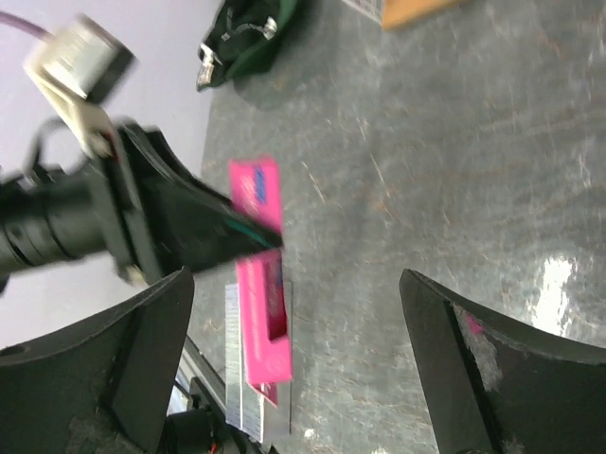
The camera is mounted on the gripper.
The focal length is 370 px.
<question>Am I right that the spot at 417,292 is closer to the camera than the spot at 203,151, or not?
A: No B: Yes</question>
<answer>B</answer>
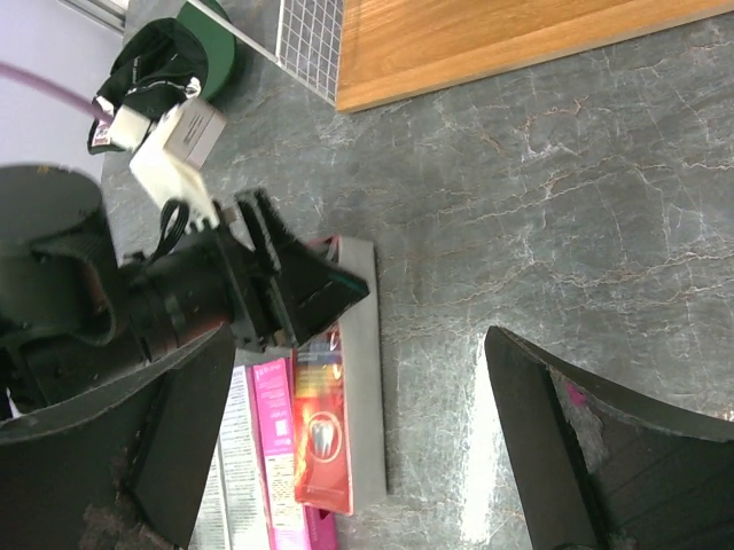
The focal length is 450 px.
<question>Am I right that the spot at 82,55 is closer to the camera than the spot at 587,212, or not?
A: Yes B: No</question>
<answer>B</answer>
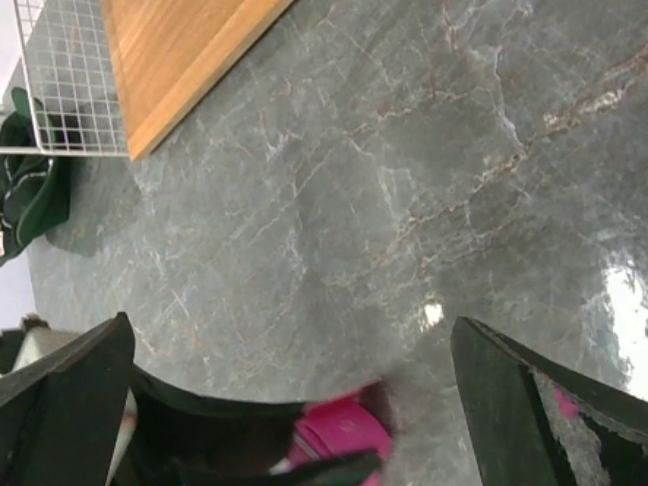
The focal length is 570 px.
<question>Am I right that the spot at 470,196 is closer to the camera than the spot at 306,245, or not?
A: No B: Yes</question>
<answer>B</answer>
